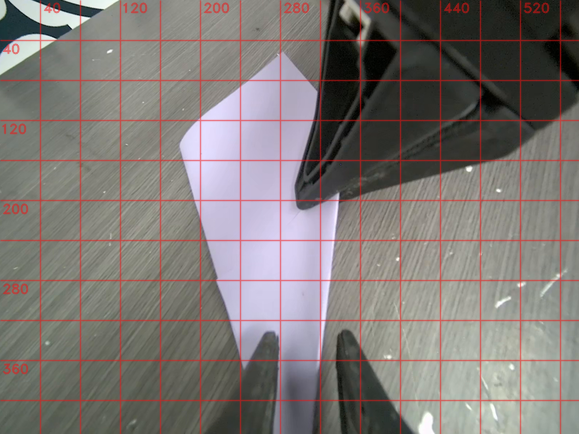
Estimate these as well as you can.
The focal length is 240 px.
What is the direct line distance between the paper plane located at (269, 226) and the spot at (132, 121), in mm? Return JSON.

{"answer_mm": 172}

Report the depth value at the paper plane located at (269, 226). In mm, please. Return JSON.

{"answer_mm": 153}

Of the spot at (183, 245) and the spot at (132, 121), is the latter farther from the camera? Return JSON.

{"answer": true}

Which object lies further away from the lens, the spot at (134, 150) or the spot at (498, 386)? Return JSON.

{"answer": "spot at (134, 150)"}

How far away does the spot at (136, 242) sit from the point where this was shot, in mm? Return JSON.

{"answer_mm": 165}

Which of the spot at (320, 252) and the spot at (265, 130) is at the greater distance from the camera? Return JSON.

{"answer": "spot at (265, 130)"}

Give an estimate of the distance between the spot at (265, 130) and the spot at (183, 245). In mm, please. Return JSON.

{"answer_mm": 99}

